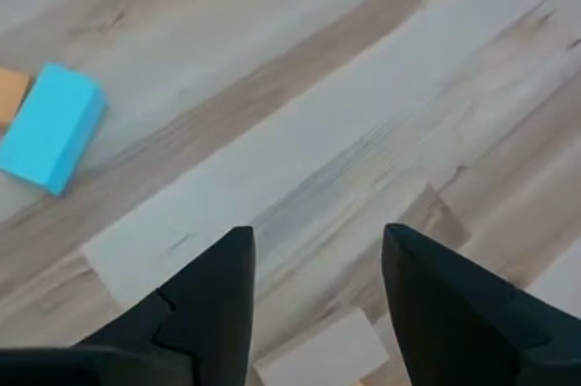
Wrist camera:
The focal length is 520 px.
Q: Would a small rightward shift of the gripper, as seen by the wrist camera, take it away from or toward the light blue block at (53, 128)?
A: away from
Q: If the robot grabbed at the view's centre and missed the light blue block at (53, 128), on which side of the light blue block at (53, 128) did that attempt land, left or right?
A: right
